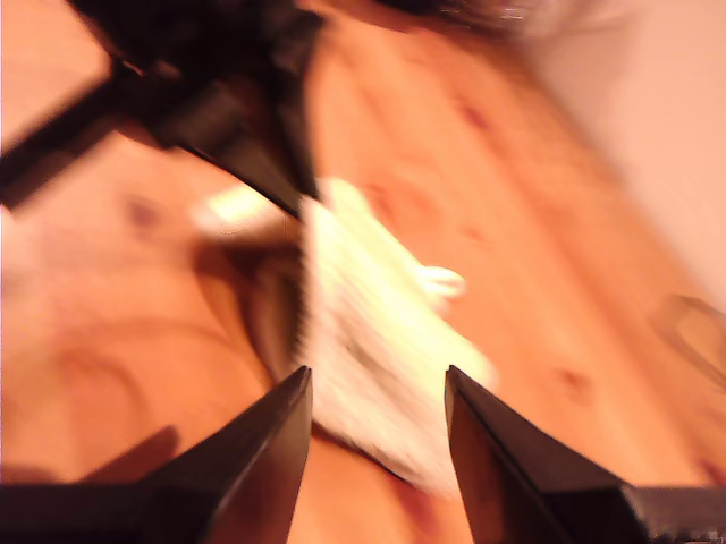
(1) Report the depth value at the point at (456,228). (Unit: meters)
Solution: 0.453 meters.
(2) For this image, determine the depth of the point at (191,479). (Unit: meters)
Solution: 0.079 meters.
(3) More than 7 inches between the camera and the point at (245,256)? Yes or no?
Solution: Yes.
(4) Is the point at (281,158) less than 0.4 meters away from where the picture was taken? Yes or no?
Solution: Yes.
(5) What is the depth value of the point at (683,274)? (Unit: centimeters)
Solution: 61.1 centimeters.
